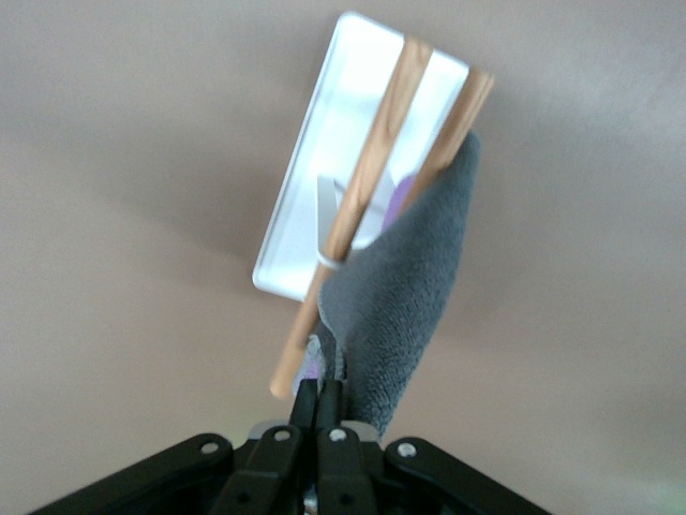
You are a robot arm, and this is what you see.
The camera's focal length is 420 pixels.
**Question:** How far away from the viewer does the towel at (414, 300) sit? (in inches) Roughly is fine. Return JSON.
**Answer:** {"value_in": 7}

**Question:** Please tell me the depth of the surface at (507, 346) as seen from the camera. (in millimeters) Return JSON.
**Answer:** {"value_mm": 458}

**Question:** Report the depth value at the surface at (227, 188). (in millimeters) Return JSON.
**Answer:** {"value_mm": 355}

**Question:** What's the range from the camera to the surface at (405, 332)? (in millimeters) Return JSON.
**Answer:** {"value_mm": 180}

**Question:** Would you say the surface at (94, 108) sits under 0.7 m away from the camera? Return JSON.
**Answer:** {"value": true}

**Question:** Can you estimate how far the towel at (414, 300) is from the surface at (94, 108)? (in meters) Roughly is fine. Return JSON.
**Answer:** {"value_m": 0.29}

